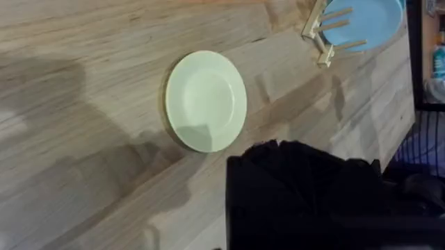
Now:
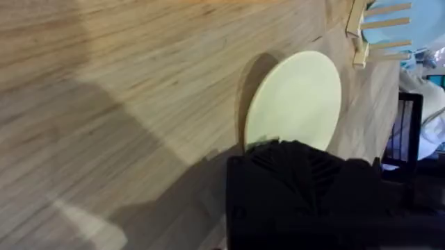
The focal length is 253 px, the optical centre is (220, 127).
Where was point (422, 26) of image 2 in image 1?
[372, 26]
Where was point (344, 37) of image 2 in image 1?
[300, 40]
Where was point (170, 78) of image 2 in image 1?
[102, 57]
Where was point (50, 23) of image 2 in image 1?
[23, 23]
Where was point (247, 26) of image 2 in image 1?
[173, 27]
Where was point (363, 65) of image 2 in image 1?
[327, 64]
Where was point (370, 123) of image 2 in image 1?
[358, 124]
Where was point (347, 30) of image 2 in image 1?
[303, 34]
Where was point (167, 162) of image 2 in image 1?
[100, 109]
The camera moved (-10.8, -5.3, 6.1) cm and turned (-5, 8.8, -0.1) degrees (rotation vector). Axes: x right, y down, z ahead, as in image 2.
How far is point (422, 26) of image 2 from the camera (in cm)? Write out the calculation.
In image 1: (372, 26)
Lens distortion: small
With the camera's turn undone = (372, 26) rotated by (5, -8.8, 0.1) degrees = (328, 9)
Parallax in x = 328 - 422 = -94 px
Pixels from centre = 328 - 220 = 108 px
Depth = (focal length × move right - pixels from centre × move ahead) / parallax = (253 × (-10.8) - 108 × 6.1) / (-94) = (-2732.4 - 658.8) / (-94) = -3391.2 / (-94) = 36.1 cm
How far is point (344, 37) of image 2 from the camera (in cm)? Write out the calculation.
In image 1: (300, 40)
Lens distortion: small
With the camera's turn undone = (300, 40) rotated by (5, -8.8, 0.1) degrees = (261, 18)
Parallax in x = 261 - 344 = -83 px
Pixels from centre = 261 - 220 = 41 px
Depth = (focal length × move right - pixels from centre × move ahead) / parallax = (253 × (-10.8) - 41 × 6.1) / (-83) = (-2732.4 - 250.1) / (-83) = -2982.5 / (-83) = 35.9 cm
